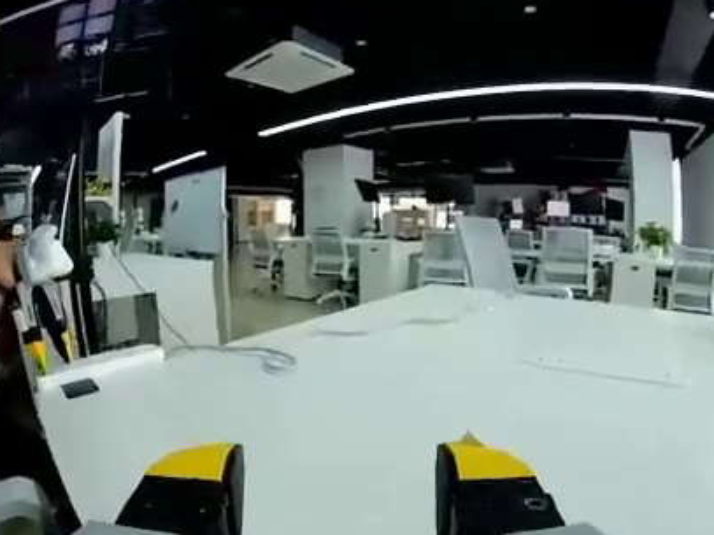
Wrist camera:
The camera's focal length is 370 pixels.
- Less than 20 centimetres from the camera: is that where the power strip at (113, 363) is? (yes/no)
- No
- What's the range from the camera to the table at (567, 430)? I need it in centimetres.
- 32.9 centimetres
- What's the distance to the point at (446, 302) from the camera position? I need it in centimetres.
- 99.5 centimetres
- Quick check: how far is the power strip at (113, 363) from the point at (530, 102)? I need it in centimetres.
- 517.8 centimetres
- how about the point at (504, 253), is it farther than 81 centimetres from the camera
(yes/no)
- Yes
